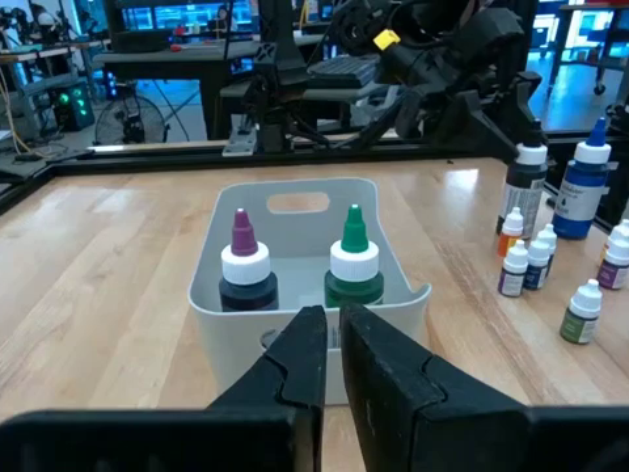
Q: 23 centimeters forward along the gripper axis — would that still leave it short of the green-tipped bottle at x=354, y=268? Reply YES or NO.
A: NO.
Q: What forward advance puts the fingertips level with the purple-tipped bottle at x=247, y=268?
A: Roughly 12.1 centimeters.
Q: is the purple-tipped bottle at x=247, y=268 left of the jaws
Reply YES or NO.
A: YES.
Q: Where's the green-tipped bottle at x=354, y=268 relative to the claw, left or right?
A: Right.
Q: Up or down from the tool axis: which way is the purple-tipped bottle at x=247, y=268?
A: Down.
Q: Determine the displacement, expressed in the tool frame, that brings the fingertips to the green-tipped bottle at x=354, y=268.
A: 2.6 centimeters right, 4.1 centimeters down, 12.3 centimeters forward.
